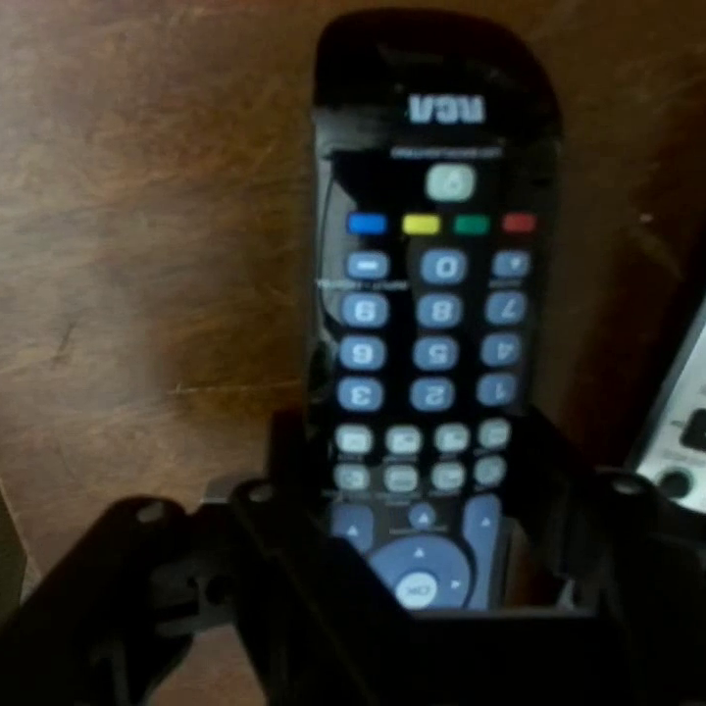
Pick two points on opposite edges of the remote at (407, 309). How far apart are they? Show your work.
Real size ≈ 4.4 cm
Endpoints: (313, 307), (537, 312)
Size in the image = √((537 - 313)² + (312 - 307)²) = 224 px
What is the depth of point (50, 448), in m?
0.176
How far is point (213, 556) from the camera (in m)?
0.116
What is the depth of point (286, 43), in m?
0.150
